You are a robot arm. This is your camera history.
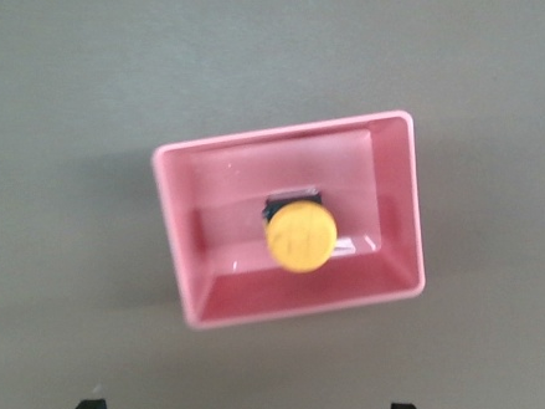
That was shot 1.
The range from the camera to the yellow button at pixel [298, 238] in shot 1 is 10.5 inches.
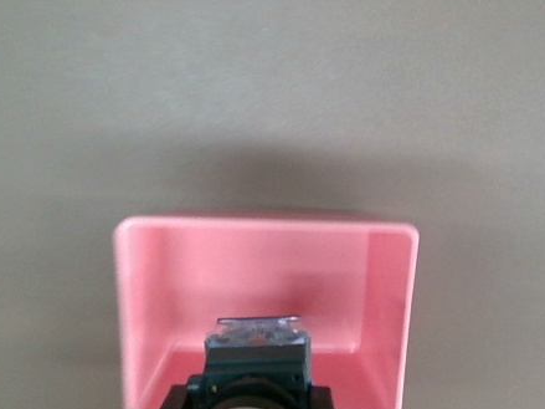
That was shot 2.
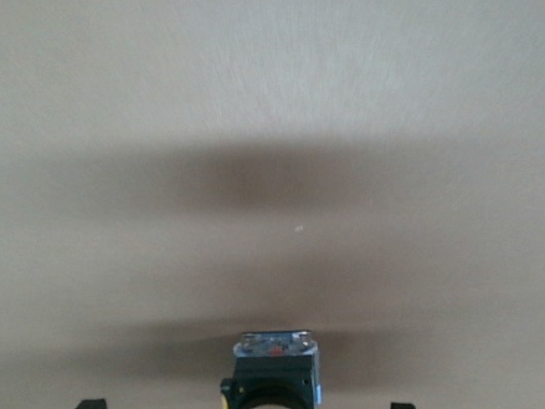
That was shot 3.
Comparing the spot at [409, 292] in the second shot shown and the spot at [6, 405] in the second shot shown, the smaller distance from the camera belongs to the spot at [409, 292] in the second shot shown.
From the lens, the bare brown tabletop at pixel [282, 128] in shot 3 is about 8.0 inches away.
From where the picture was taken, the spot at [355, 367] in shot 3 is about 8.6 inches away.
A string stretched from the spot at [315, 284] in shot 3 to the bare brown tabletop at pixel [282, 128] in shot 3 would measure 2.7 inches.
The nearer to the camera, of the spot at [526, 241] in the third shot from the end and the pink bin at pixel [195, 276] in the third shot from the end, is the pink bin at pixel [195, 276] in the third shot from the end.
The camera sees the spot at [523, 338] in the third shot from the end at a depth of 14.5 inches.
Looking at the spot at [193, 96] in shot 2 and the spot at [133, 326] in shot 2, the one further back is the spot at [193, 96] in shot 2.
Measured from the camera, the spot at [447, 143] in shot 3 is 8.0 inches away.
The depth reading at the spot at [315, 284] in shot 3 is 8.4 inches.
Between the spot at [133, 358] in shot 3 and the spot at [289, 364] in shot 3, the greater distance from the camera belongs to the spot at [133, 358] in shot 3.
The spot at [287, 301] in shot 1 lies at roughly 11.8 inches from the camera.
